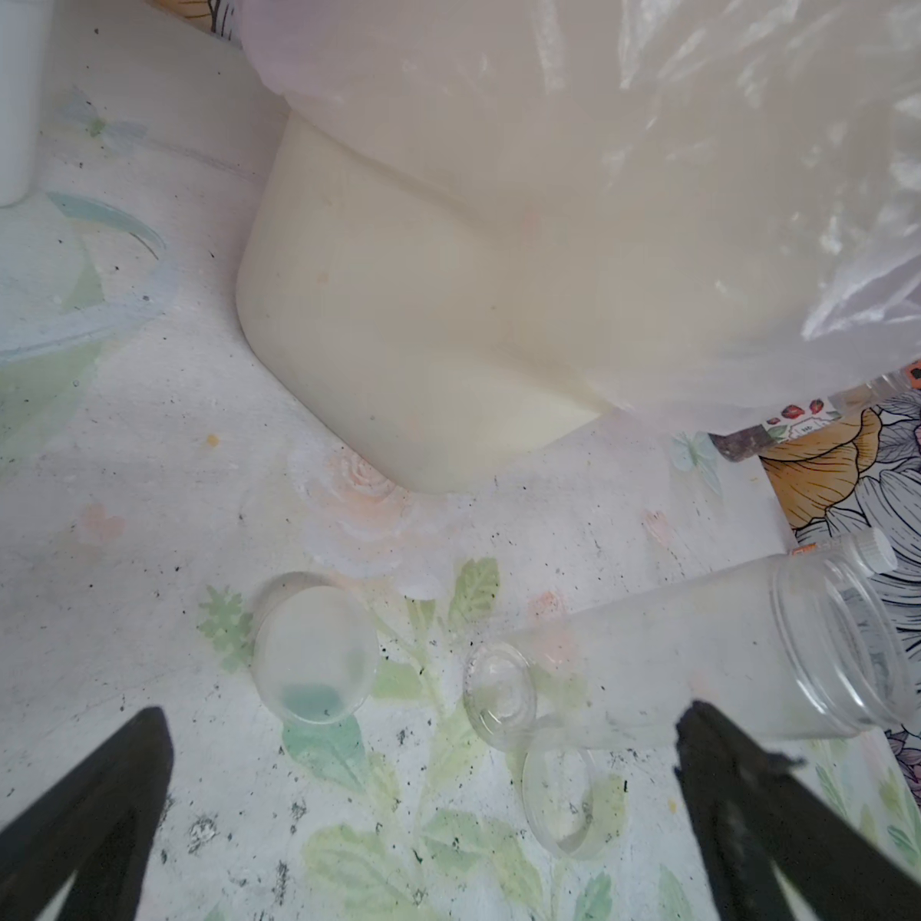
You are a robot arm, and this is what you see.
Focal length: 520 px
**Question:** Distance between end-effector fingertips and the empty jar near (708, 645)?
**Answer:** About 12.9 centimeters straight-line.

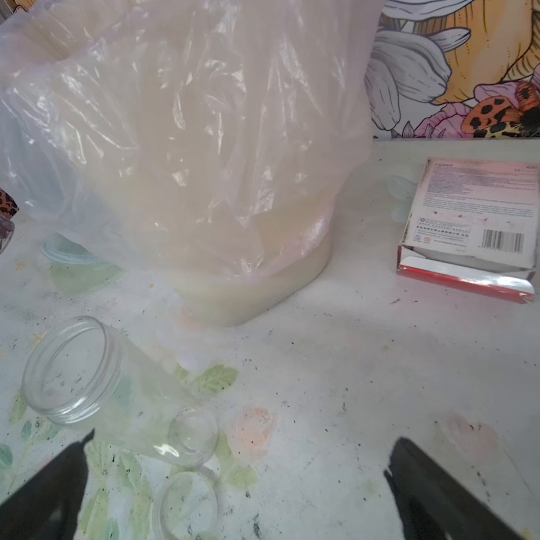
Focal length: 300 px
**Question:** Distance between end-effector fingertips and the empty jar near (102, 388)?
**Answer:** About 9.1 centimeters straight-line.

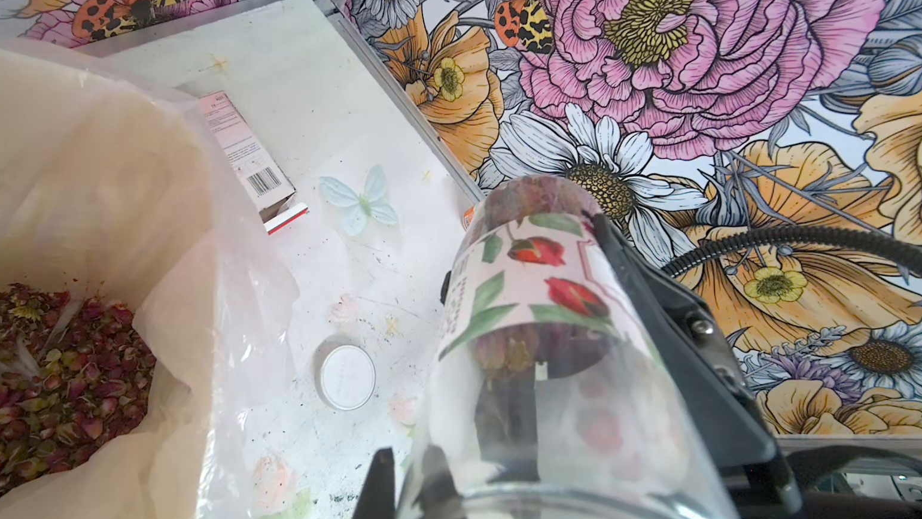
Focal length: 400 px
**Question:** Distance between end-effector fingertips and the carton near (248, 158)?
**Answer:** About 40.4 centimeters straight-line.

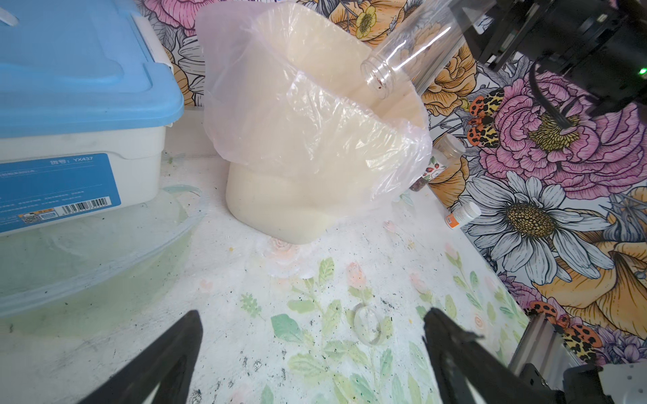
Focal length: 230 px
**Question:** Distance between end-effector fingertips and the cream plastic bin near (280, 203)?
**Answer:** About 22.9 centimeters straight-line.

